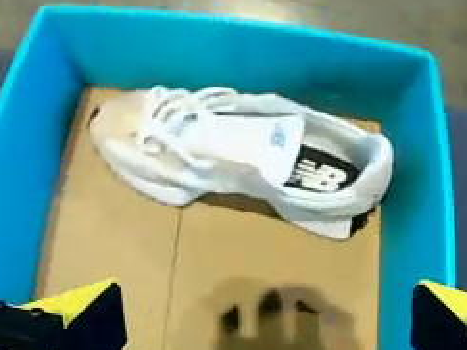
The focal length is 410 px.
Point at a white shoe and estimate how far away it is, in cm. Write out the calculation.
Location: (181, 147)
Opposite edges: (232, 194), (252, 94)
Span in the image = √((252 − 232)² + (194 − 94)²) = 102 px
Physical span ≈ 8.7 cm
Depth = focal length × physical span / span in the image = 410 × 8.7 / 102 = 35.0 cm
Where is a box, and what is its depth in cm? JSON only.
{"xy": [75, 50], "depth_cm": 37.9}
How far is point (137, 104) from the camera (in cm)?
36.9
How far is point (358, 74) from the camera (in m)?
0.38
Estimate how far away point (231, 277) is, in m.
0.38
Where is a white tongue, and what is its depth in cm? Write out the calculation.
Location: (264, 143)
Opposite edges: (192, 148), (298, 151)
Span in the image = √((298 − 192)² + (151 − 148)²) = 106 px
Physical span ≈ 8.7 cm
Depth = focal length × physical span / span in the image = 410 × 8.7 / 106 = 33.7 cm
